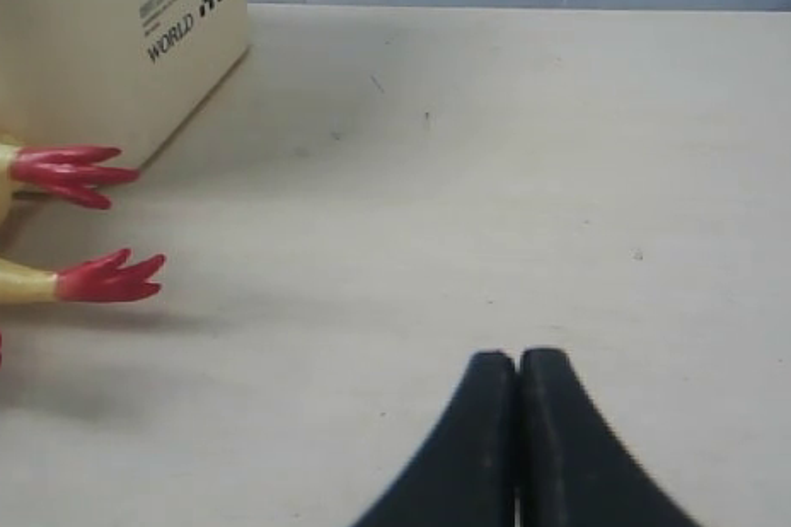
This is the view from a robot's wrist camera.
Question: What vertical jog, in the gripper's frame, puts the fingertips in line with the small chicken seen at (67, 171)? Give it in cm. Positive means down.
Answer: 4.0

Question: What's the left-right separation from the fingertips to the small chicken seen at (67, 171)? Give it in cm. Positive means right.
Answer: -17.9

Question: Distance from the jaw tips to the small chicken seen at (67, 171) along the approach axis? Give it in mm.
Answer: 221

